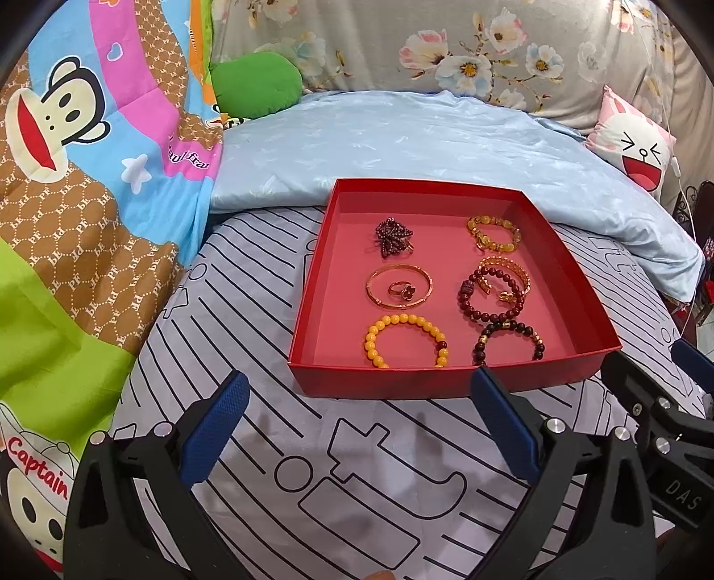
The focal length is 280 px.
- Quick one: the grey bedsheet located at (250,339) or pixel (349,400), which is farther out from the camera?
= grey bedsheet located at (250,339)
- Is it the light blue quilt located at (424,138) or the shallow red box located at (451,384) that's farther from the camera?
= light blue quilt
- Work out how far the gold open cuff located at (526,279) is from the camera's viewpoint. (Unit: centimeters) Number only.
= 24.1
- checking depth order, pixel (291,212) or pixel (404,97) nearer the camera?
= pixel (291,212)
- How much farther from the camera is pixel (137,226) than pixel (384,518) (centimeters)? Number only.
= 14.8
